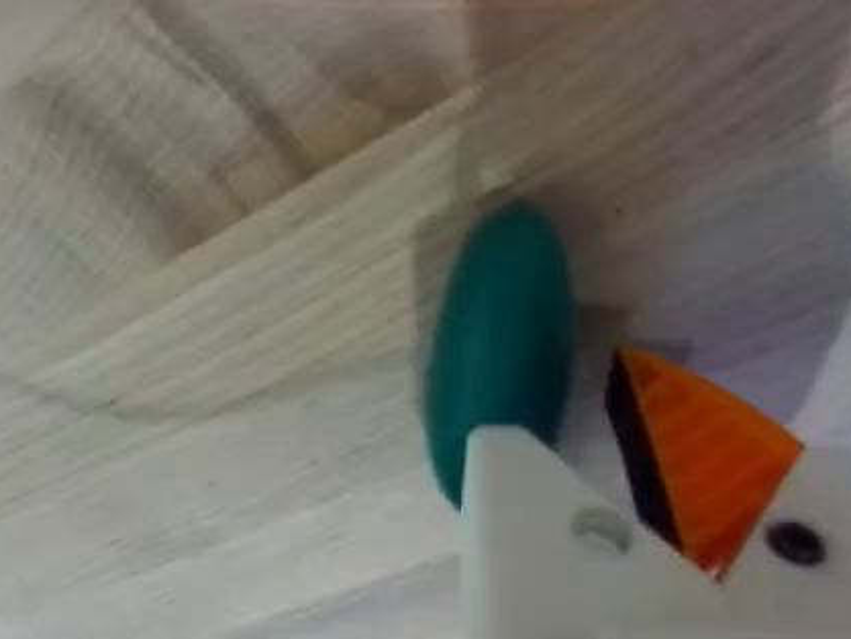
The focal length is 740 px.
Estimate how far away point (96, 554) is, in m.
0.24
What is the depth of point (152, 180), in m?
0.17
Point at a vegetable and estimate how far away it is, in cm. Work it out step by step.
Pixel: (496, 335)
Edge pixels: (429, 343), (572, 366)
Size in the image = √((572 - 429)² + (366 - 343)²) = 145 px
Real size ≈ 3.6 cm
Depth = focal length · real size / size in the image = 740 · 3.6 / 145 = 18.4 cm
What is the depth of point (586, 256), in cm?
17.4
